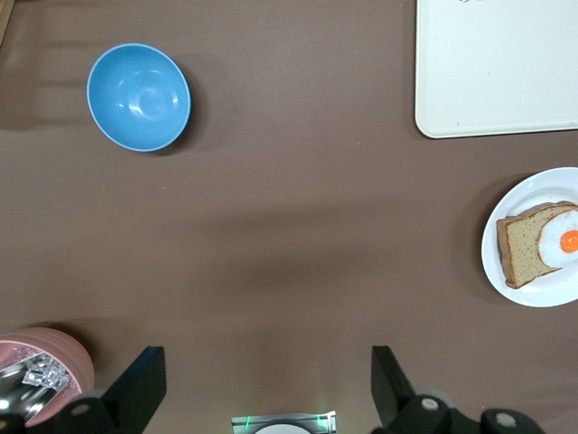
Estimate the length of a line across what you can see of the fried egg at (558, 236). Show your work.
Actual size ~ 8.5 cm
Opposite edges: (558, 215), (558, 268)
Size in the image = 268 - 215 = 53 px
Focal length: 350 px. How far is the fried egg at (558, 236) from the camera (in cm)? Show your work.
Depth = focal length * actual size / size in the image = 350 * 8.5 / 53 = 56.1 cm
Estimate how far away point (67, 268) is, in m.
0.569
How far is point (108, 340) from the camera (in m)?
0.603
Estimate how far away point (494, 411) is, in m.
0.100
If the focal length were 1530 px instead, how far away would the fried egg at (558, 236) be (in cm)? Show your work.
Depth = focal length * actual size / size in the image = 1530 * 8.5 / 53 = 245.4 cm
